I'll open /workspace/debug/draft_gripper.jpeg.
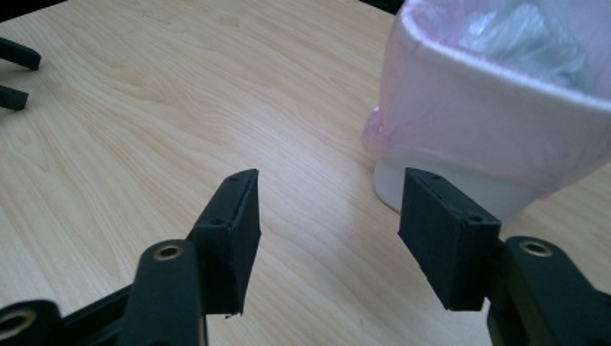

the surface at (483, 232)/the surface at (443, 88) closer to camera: the surface at (483, 232)
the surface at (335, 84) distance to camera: 37.3 cm
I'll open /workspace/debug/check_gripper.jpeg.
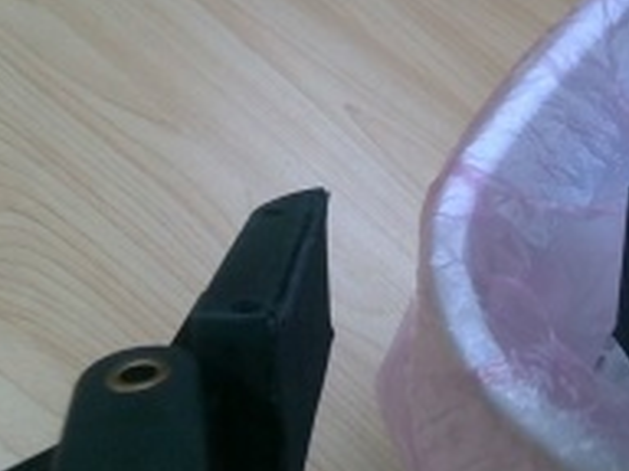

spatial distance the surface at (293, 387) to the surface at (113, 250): 22.2 cm
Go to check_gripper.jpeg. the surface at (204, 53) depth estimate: 33.9 cm
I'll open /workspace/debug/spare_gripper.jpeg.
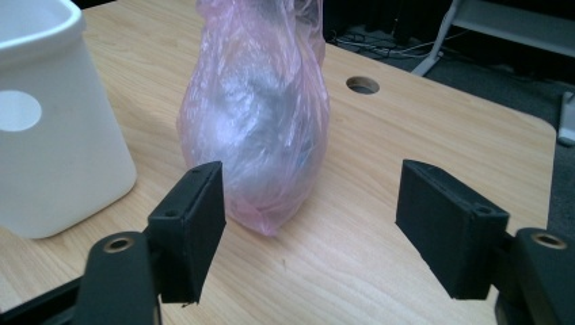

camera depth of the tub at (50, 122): 19.0 cm
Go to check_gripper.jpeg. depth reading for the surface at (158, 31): 34.7 cm
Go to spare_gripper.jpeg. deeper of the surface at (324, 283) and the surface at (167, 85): the surface at (167, 85)
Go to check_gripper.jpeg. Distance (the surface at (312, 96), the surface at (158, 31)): 8.3 cm
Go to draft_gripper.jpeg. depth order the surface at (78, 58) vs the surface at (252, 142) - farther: the surface at (78, 58)
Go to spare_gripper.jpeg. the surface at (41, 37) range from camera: 16.0 cm
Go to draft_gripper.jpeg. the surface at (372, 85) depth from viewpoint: 37.2 cm
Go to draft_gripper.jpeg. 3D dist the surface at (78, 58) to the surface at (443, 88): 44.7 cm
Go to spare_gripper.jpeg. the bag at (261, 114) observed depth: 20.5 cm
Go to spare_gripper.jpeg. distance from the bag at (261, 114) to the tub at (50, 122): 13.6 cm
